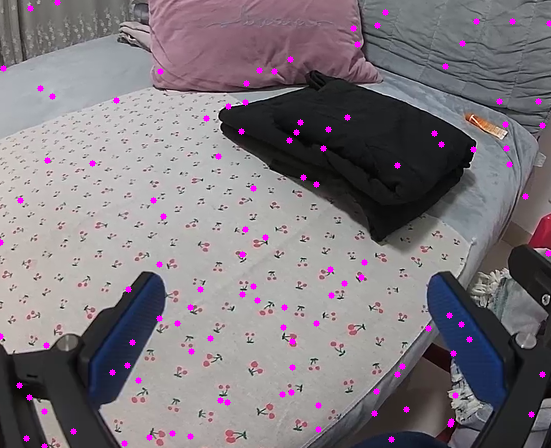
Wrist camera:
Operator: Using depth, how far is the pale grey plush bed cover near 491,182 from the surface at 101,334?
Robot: approximately 57.9 cm
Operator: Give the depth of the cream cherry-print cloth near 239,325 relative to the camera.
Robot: approximately 27.1 cm
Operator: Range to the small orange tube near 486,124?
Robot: approximately 61.4 cm
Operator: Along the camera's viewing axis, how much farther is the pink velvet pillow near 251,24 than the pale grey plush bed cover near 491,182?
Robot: approximately 19.0 cm
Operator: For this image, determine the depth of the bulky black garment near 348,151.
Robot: approximately 33.6 cm
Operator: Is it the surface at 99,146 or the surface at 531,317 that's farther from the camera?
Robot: the surface at 99,146
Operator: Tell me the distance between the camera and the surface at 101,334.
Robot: approximately 7.4 cm
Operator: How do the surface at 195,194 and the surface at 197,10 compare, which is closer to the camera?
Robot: the surface at 195,194
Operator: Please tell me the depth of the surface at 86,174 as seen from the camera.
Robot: approximately 41.6 cm
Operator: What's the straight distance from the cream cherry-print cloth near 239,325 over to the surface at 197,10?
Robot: approximately 70.1 cm
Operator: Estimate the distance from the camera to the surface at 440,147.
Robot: approximately 36.2 cm
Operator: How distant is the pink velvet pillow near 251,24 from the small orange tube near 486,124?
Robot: approximately 63.0 cm
